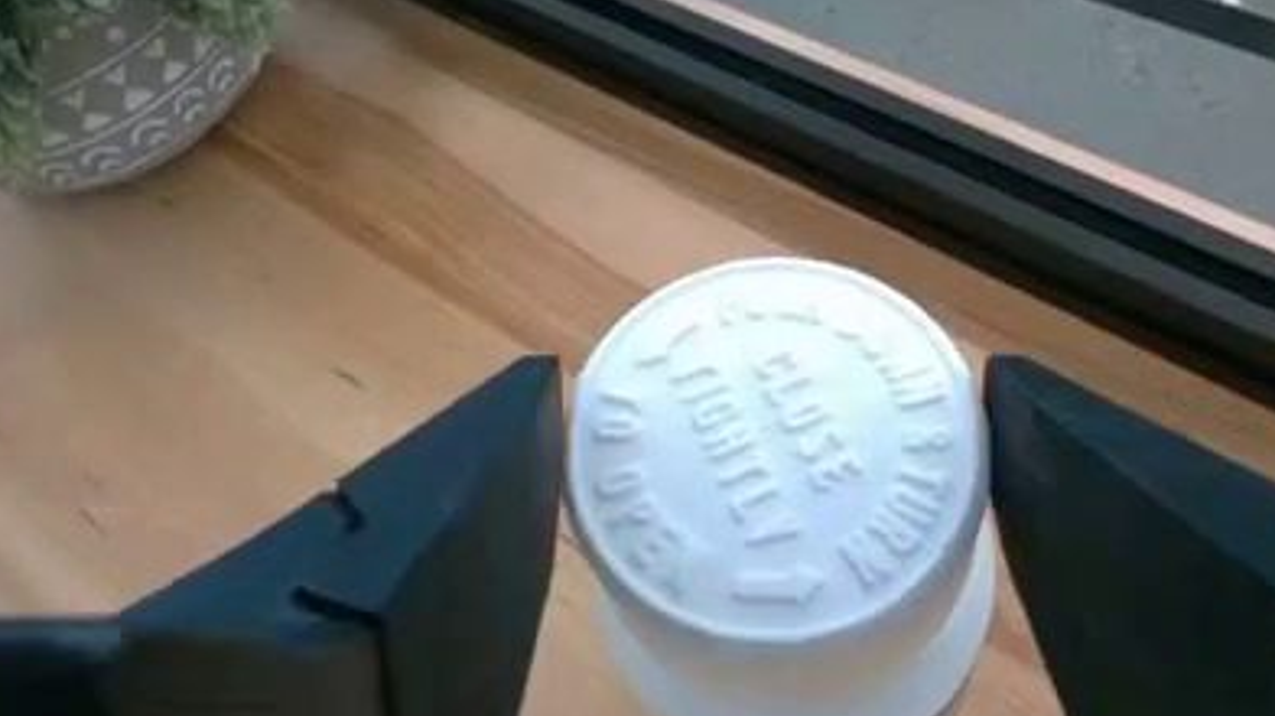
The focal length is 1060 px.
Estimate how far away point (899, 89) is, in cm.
24.8
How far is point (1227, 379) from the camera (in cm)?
20.2
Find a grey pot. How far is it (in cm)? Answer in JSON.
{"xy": [141, 99], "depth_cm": 24.6}
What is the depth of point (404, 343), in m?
0.234
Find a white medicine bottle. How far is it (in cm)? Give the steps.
Pixel: (772, 502)
Opposite edges: (574, 525), (983, 525)
Apparent span = 983 − 574 = 409 px
True span ≈ 3.8 cm
Depth = focal length × true span / apparent span = 1060 × 3.8 / 409 = 9.8 cm
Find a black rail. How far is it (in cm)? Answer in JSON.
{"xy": [1019, 242], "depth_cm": 21.4}
